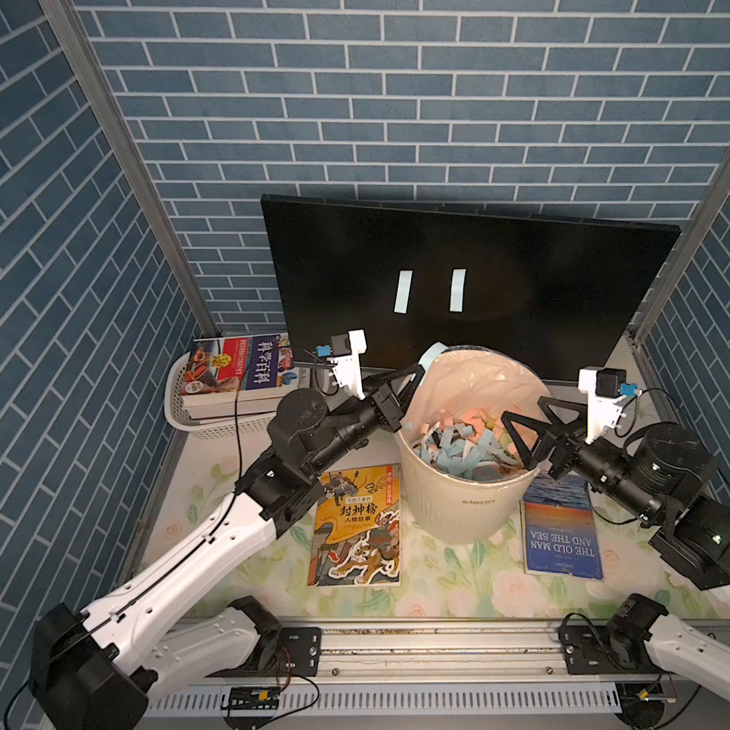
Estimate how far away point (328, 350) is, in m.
0.576
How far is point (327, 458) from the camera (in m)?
0.560
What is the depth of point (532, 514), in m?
0.895
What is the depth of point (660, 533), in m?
0.483
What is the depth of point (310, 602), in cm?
80.1
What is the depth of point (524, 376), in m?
0.769
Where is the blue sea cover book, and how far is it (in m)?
(559, 537), 0.864 m
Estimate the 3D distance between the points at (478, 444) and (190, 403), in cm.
61.0
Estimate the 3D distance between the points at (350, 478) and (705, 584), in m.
0.639
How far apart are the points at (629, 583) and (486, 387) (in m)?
0.448
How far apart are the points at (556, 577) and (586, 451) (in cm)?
40.1
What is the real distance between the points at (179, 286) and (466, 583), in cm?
94.0
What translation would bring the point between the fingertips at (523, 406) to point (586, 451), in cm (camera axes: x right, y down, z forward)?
5.7, 4.9, -7.9
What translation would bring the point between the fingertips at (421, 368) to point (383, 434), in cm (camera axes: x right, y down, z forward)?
-5.3, 9.0, -3.5
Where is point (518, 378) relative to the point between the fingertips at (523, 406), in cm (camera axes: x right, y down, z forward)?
3.0, -3.7, 15.1
